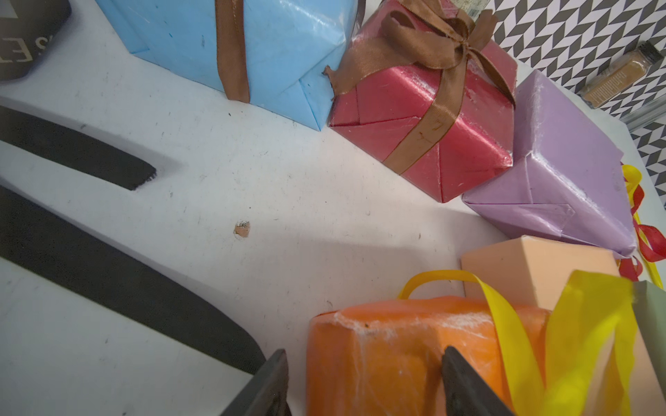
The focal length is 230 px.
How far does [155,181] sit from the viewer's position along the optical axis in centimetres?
14.6

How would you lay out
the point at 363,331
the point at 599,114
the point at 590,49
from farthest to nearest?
1. the point at 599,114
2. the point at 590,49
3. the point at 363,331

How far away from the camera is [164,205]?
14.4 centimetres

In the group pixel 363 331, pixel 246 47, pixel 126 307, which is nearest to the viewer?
pixel 363 331

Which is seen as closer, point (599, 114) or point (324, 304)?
point (324, 304)

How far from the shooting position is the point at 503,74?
0.196 m

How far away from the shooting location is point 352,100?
17.4 cm

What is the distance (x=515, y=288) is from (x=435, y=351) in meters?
0.118

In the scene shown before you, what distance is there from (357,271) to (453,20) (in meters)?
0.195

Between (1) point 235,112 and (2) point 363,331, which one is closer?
(2) point 363,331

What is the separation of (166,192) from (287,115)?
101 millimetres

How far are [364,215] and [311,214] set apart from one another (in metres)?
0.046

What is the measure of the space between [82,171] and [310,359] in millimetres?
165

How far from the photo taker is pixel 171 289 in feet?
0.428

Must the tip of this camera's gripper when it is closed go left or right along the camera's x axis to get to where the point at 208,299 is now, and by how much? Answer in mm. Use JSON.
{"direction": "left", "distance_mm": 82}

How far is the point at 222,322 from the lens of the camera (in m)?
0.133

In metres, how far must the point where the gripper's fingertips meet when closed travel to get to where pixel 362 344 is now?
0.011

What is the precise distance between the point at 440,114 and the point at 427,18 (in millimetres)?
72

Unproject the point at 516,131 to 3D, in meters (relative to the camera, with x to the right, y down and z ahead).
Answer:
(0.154, -0.074, 0.212)

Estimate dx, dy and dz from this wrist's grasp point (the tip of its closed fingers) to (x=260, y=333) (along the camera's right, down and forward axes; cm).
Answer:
(-5.3, 1.6, 4.7)

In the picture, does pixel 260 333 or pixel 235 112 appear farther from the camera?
pixel 235 112

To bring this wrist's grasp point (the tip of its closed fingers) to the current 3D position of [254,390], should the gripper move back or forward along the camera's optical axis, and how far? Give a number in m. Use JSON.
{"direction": "back", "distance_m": 0.025}

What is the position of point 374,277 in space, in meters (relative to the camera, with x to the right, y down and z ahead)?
(0.021, 0.044, 0.183)

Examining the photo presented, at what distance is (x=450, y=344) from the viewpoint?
9.8 centimetres

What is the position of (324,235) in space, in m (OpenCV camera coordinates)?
(-0.017, 0.013, 0.178)

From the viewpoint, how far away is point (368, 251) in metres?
0.188

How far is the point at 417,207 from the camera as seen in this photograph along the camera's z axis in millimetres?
223
